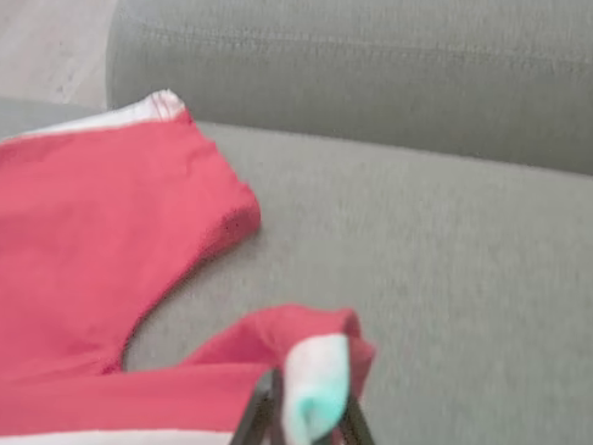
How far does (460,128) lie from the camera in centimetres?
46.4

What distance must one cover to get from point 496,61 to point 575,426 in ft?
0.984

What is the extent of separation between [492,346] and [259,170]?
6.07 inches

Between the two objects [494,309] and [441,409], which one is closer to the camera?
[441,409]

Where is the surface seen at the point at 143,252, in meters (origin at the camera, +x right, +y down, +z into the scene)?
(-0.070, 0.014, 0.277)

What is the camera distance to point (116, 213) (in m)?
0.292

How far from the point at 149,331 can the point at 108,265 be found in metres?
0.041

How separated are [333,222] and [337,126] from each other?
0.198 meters

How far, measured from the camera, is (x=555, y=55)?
441 millimetres

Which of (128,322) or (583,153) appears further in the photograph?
(583,153)

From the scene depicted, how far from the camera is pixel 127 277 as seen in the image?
26.7 centimetres

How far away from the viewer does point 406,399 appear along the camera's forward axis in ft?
0.735

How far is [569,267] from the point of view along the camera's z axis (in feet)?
0.898

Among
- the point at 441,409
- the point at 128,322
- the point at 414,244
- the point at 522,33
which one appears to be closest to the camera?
the point at 441,409

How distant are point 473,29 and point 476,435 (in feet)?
1.069

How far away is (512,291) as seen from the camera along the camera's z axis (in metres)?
0.262

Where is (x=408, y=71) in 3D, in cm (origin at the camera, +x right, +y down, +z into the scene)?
(8.1, -10.6, 46.1)

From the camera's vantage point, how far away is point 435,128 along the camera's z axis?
468 millimetres

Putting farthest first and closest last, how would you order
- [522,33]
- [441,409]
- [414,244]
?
[522,33]
[414,244]
[441,409]

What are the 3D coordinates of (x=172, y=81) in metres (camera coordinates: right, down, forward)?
(-0.098, -0.109, 0.504)

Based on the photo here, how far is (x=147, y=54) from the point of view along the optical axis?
0.507m

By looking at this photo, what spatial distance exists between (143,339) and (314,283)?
78 mm
